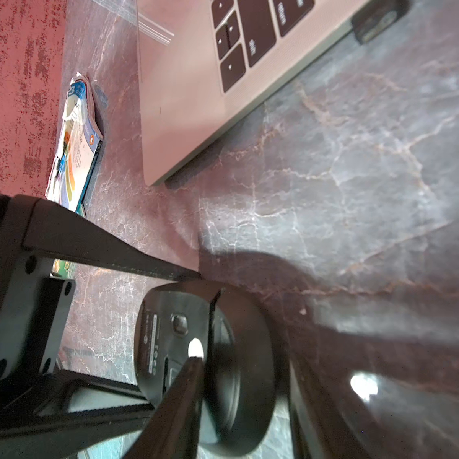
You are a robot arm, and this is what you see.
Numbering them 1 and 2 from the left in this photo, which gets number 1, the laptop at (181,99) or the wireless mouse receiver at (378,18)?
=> the laptop
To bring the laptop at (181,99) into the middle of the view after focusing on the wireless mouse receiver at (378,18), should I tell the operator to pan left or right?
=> left
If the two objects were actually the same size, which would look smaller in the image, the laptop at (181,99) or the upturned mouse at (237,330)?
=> the laptop
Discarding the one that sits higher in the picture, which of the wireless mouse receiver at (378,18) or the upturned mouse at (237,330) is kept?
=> the upturned mouse
